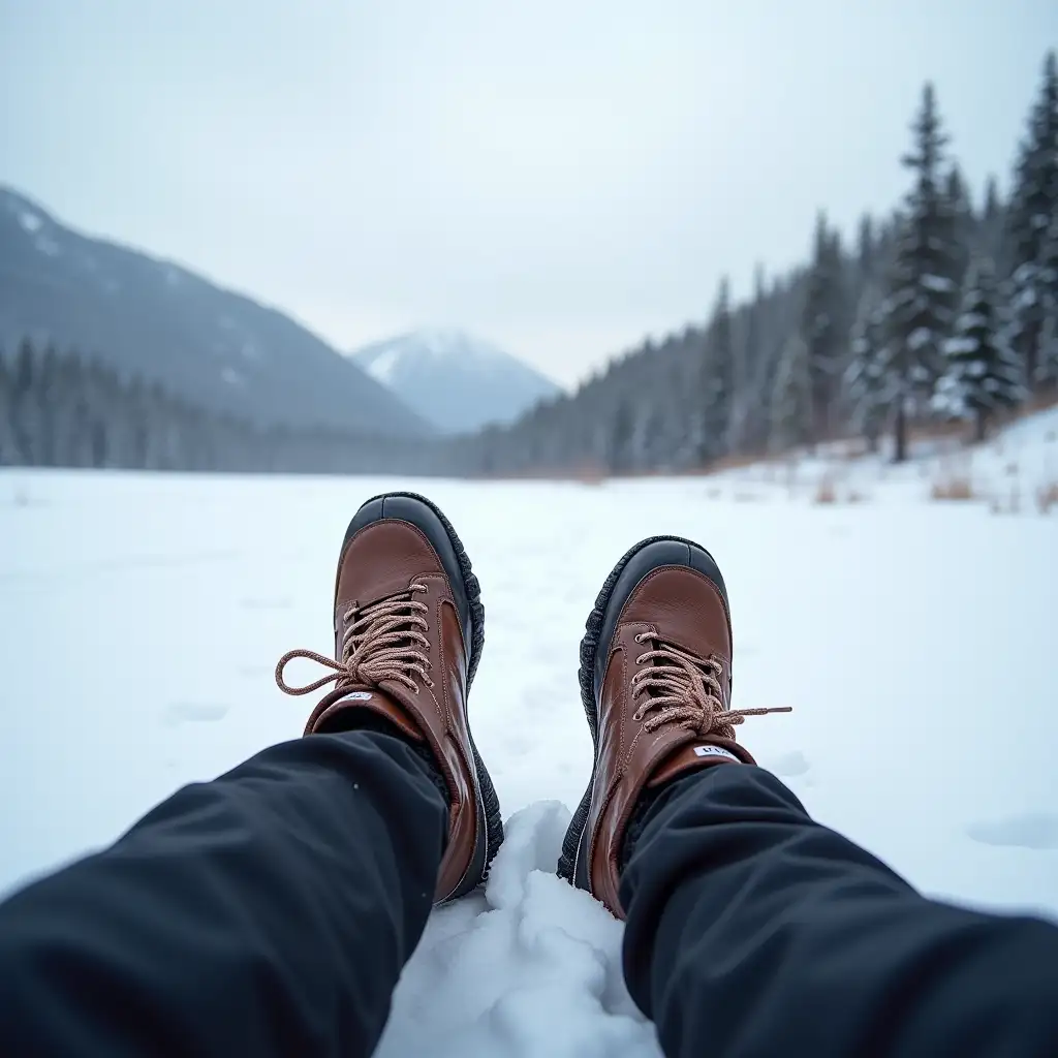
[request] For a two-finger grasp, how wide is the black rubber toe cap at x=634, y=574? Round it. Answer in a sentence.
[reply] The black rubber toe cap at x=634, y=574 has a width of 10cm.
[request] Not the pixel distance, the real one: how far is the black rubber toe cap at x=634, y=574 from the boot sole at x=475, y=622? Round it. Reply in plain English.
[reply] Straight-line distance, the black rubber toe cap at x=634, y=574 to the boot sole at x=475, y=622: 12cm.
[request] The brown leather boot at x=411, y=663 width? Round it. Answer in a sentence.
[reply] The brown leather boot at x=411, y=663 is roughly 13cm across.
[request] What is the longest measurement of the brown leather boot at x=411, y=663? Round it. Answer in a sentence.
[reply] A ruler laid along the brown leather boot at x=411, y=663 would read about 26cm.
[request] As seen in the photo, which lies farther from the camera: the boot sole at x=475, y=622 or the brown leather boot at x=411, y=663? Answer in a sentence.
[reply] Given the boot sole at x=475, y=622 and the brown leather boot at x=411, y=663, the farther one from the lens is the boot sole.
